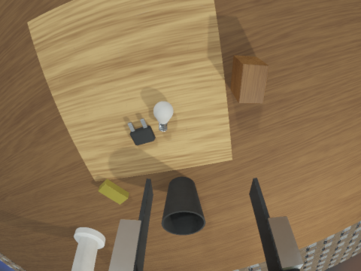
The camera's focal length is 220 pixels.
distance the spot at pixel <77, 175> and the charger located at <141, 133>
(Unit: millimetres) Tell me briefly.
Best guess: 188 mm.
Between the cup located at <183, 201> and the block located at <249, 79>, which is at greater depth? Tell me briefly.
Probably the cup.
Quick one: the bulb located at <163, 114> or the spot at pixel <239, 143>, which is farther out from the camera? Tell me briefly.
The more distant is the spot at pixel <239, 143>.
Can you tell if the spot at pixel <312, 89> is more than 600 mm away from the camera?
no
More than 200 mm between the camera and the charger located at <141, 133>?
yes
